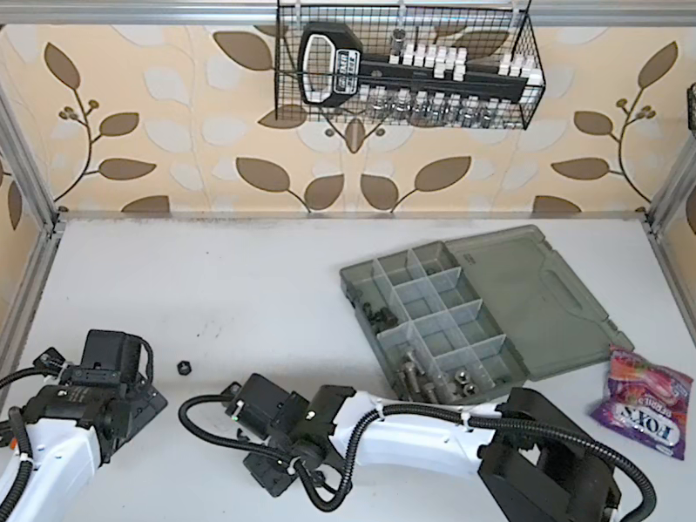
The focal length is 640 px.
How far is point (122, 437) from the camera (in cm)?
62.7
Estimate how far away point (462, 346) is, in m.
0.99
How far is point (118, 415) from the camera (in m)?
0.61
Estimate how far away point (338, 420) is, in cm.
65.8
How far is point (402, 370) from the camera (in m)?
0.99
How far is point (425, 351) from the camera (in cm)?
98.3
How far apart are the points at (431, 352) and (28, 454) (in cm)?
60.8
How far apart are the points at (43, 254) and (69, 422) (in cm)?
76.1
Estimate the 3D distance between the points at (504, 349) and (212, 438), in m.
0.52
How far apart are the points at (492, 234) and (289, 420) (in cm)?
63.1
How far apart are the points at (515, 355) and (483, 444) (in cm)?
49.1
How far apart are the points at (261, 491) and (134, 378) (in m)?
0.24
